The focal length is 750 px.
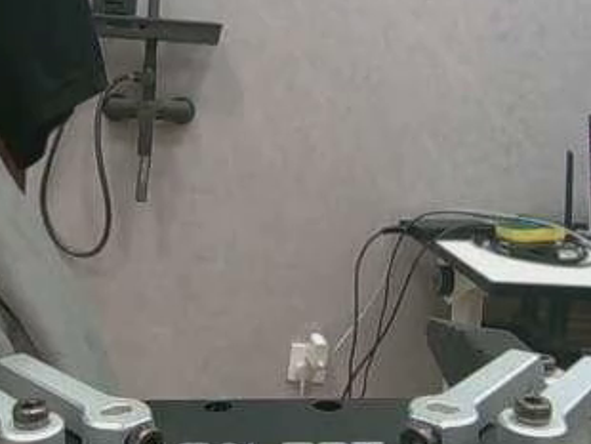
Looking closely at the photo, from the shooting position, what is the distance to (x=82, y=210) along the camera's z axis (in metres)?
1.566

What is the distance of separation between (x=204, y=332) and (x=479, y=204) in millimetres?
666

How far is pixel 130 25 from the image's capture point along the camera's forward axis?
138.8 cm

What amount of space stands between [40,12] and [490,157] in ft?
4.478

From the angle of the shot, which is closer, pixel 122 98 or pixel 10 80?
pixel 10 80

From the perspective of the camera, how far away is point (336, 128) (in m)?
1.618

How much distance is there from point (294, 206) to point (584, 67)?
0.700 m

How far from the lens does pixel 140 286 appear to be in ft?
5.314

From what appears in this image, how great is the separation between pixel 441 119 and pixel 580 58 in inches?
13.06

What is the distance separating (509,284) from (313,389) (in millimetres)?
655

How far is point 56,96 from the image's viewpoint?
0.465 metres

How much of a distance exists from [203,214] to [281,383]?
0.423m

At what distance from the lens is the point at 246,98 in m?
1.575

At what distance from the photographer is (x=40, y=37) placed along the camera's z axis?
453mm

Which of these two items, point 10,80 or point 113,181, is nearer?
point 10,80

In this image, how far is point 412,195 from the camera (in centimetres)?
167.4

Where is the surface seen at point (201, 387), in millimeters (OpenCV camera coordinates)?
(-212, 365, 1680)

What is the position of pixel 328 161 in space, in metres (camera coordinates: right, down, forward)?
(0.069, -0.133, 1.630)

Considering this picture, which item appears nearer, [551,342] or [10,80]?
[10,80]

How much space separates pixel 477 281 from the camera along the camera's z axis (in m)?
1.236

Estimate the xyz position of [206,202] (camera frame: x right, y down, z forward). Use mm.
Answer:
(-193, -42, 1606)
